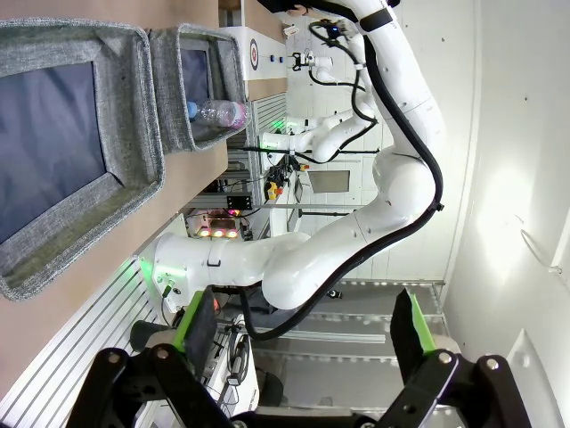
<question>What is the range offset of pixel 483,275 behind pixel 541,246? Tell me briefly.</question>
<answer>Close to 2.8ft.</answer>
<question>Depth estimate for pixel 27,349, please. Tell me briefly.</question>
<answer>Roughly 0.9ft from the viewpoint.</answer>
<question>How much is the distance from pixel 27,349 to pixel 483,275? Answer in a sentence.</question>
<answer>My estimate is 10.3ft.</answer>
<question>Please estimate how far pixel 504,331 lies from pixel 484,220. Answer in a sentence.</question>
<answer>It's about 3.4ft.</answer>
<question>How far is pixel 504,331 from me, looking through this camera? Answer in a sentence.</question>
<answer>It's 6.7ft away.</answer>
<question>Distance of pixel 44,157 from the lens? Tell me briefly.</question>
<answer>Maybe 1.1ft.</answer>
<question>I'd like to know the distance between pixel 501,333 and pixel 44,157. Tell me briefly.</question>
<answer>Roughly 9.6ft.</answer>
